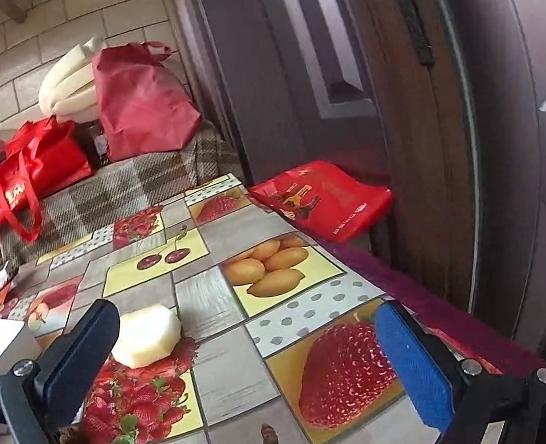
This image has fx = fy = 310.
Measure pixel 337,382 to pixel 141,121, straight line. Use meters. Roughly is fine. About 0.71 m apart.
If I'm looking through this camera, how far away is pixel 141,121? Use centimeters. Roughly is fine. Estimated at 67 cm.
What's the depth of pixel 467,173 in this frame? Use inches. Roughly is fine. Depth: 11 in.
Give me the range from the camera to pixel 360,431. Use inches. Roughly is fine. Roughly 5 in from the viewpoint.
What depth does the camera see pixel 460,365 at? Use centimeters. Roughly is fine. That's 7 cm.
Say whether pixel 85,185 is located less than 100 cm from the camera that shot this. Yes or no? Yes
